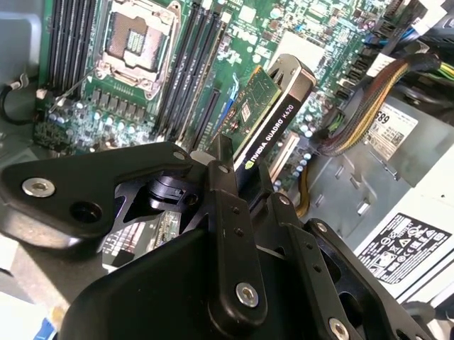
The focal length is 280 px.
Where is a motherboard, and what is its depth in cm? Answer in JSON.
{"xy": [136, 72], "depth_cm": 29.8}
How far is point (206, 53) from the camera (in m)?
0.29
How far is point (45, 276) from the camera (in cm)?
6.0
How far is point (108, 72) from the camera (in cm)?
29.7
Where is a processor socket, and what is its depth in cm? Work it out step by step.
Location: (142, 27)
Opposite edges: (106, 36), (171, 52)
Size in pixels = √((171 - 106)² + (52 - 36)²) = 67 px
Actual size ≈ 6.7 cm
Depth = focal length × actual size / size in pixels = 280 × 6.7 / 67 = 28.0 cm
